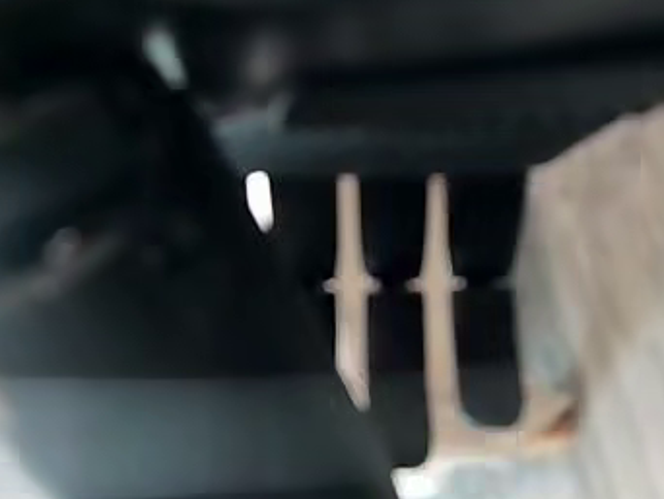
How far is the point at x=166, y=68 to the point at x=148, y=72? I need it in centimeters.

0.2 cm.

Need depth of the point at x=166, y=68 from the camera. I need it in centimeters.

6.4 cm.

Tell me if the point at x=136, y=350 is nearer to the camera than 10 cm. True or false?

True.

